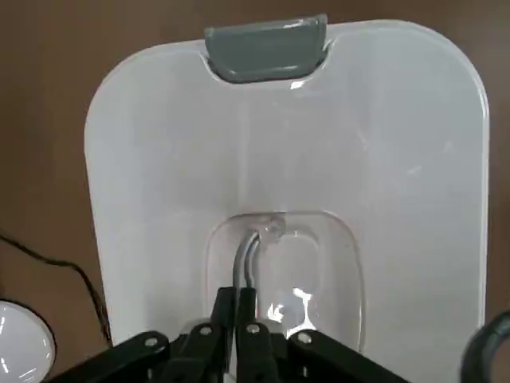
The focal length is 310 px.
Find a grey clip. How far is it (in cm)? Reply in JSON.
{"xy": [275, 49], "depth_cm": 15.2}
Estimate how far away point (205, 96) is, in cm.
16.2
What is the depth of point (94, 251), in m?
0.386
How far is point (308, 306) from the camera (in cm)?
19.6
